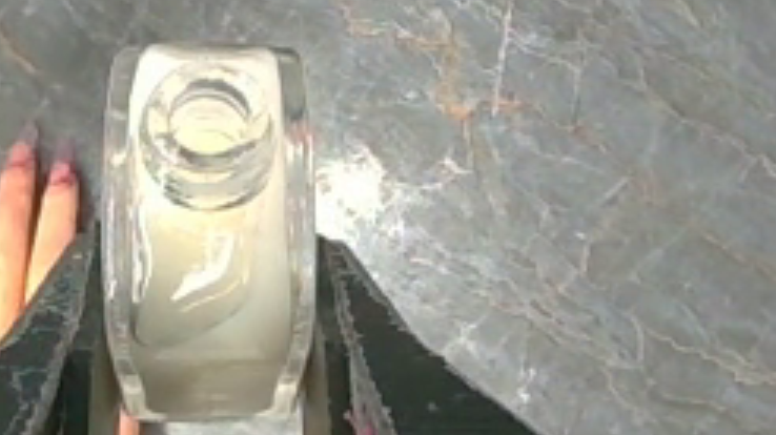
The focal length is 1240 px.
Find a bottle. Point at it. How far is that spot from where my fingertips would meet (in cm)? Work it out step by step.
Where the fingertips would meet: at (218, 269), depth ≈ 14.9 cm
Bottle: at (209, 212), depth ≈ 12.4 cm
Forward = object depth − fingertip depth = 12.4 − 14.9 = -2.5 cm
Right of the fingertips ≈ -0.1 cm
Down from the fingertips ≈ -0.9 cm
Distance = √(forward² + right² + down²) = √((-2.5)² + (-0.1)² + (-0.9)²) = 2.7 cm
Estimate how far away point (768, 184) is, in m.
0.411
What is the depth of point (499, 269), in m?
0.430
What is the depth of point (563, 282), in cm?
42.3
